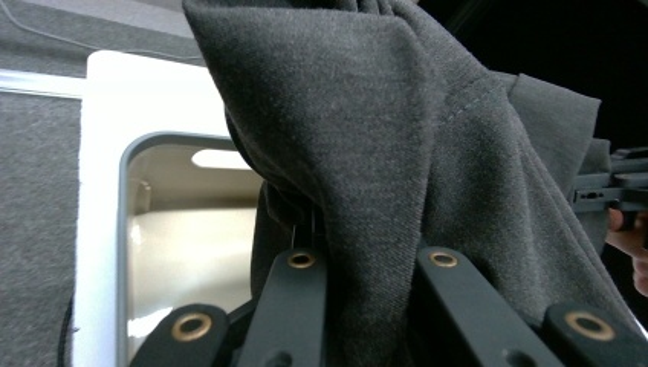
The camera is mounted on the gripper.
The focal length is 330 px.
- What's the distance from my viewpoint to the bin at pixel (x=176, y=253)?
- 11.5in
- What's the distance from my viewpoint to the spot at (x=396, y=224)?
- 2.8in
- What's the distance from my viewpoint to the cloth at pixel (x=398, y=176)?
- 2.8in
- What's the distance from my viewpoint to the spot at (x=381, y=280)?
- 2.8in
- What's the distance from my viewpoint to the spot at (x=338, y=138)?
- 2.8in
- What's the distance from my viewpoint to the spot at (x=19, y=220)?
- 29.6in
